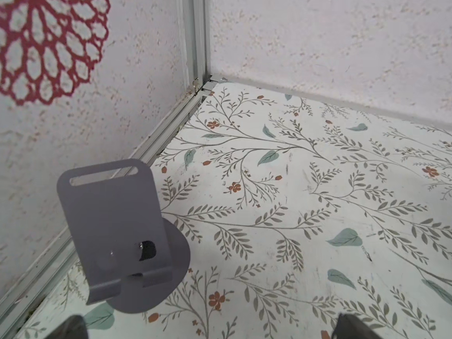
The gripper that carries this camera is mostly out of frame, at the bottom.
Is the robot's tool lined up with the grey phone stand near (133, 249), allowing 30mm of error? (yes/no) no
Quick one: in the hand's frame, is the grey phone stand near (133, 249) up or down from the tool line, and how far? down 3.4cm
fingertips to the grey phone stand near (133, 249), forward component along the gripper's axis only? 8.2cm
